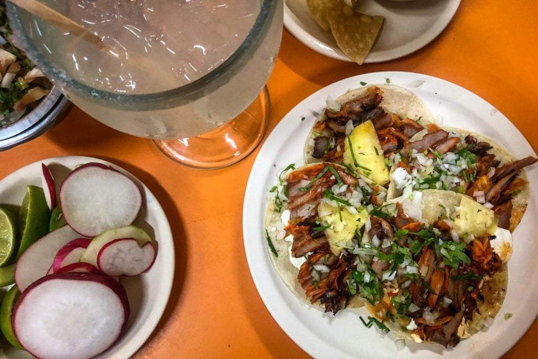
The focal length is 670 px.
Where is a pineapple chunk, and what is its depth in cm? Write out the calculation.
Pixel: (366, 153)
Edge pixels: (355, 127), (381, 185)
Apparent size = sqrt((381 - 355)^2 + (185 - 127)^2) = 64 px
True size ≈ 4.1 cm
Depth = focal length * true size / apparent size = 670 * 4.1 / 64 = 42.9 cm
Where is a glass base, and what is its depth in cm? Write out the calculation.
Pixel: (222, 139)
Edge pixels: (174, 160), (268, 117)
Apparent size = sqrt((268 - 174)^2 + (160 - 117)^2) = 103 px
True size ≈ 7.2 cm
Depth = focal length * true size / apparent size = 670 * 7.2 / 103 = 46.8 cm
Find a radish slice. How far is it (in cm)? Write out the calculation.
Pixel: (98, 199)
Edge pixels: (60, 198), (141, 200)
Apparent size = sqrt((141 - 60)^2 + (200 - 198)^2) = 81 px
True size ≈ 5.2 cm
Depth = focal length * true size / apparent size = 670 * 5.2 / 81 = 43.0 cm
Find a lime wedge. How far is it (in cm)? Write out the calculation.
Pixel: (32, 218)
Edge pixels: (18, 259), (38, 186)
Apparent size = sqrt((38 - 18)^2 + (259 - 186)^2) = 76 px
True size ≈ 4.8 cm
Depth = focal length * true size / apparent size = 670 * 4.8 / 76 = 42.3 cm
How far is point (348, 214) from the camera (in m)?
0.42
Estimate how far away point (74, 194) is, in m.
0.42
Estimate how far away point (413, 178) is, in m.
0.43
